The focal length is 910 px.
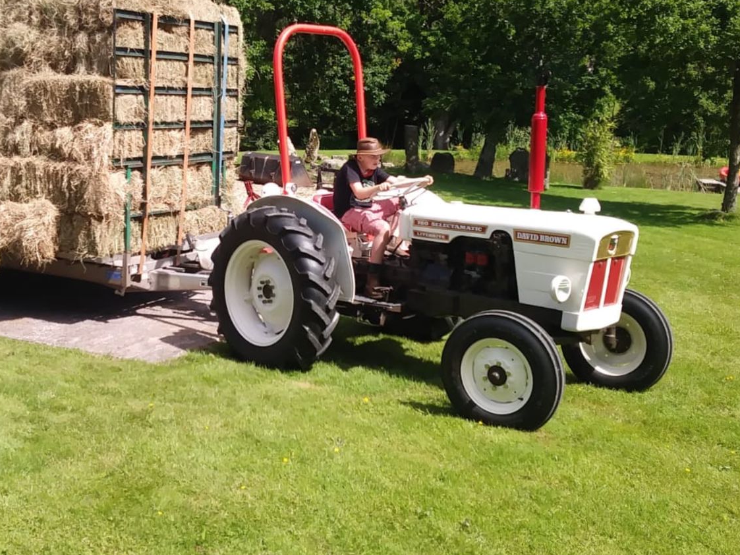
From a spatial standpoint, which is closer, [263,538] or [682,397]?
[263,538]

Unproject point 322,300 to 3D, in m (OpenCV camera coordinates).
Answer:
(-0.35, 0.16, 6.63)

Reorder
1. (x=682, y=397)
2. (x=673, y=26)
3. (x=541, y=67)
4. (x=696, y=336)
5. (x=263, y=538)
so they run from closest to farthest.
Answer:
(x=263, y=538) → (x=682, y=397) → (x=696, y=336) → (x=673, y=26) → (x=541, y=67)

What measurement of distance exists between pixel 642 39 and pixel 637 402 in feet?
42.4

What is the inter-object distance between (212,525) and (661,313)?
389cm

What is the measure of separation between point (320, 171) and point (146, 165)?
162 centimetres

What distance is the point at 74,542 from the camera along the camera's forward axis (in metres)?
4.20

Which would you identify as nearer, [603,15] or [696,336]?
[696,336]

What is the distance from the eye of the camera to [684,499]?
519 cm

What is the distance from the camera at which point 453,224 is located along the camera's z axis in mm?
6589

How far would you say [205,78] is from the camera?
8885 millimetres

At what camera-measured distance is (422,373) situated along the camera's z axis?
7157 millimetres

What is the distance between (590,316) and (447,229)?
1.15 meters

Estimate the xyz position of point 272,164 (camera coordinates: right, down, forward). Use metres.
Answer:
(-1.15, -1.33, 10.61)

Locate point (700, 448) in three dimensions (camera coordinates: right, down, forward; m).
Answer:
(2.06, 1.06, 6.02)

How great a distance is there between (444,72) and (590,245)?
60.0 feet

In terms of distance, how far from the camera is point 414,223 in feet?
22.3

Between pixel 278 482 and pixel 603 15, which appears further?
pixel 603 15

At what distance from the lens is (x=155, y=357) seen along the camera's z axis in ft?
24.1

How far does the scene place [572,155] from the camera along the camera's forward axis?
89.8 ft

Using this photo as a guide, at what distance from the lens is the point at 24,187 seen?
26.3 feet

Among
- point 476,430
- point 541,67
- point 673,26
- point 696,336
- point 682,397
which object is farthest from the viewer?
point 541,67

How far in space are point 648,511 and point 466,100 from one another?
63.0ft
